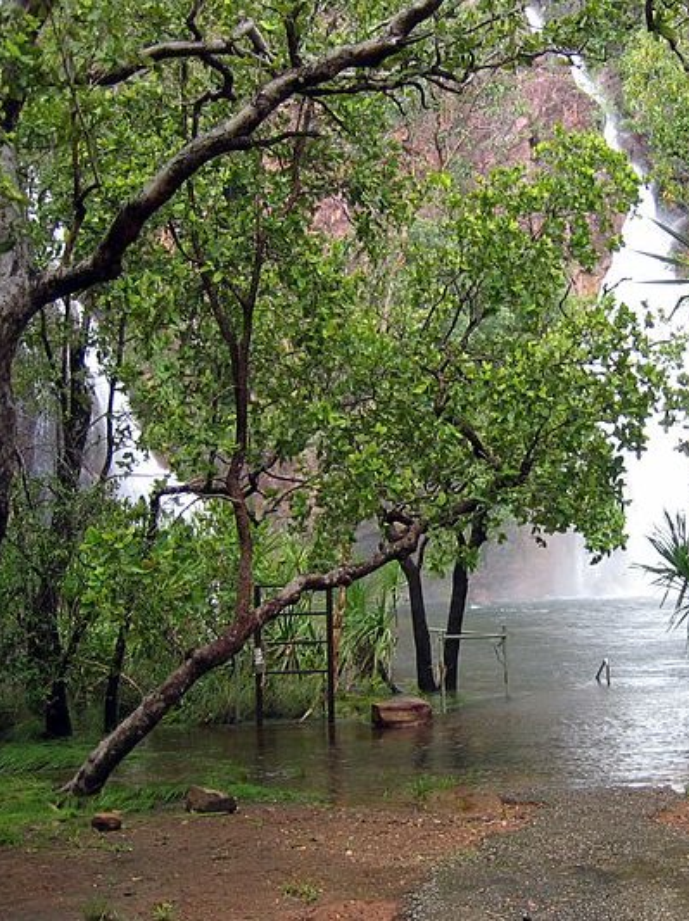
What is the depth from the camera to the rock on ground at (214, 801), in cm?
935.9
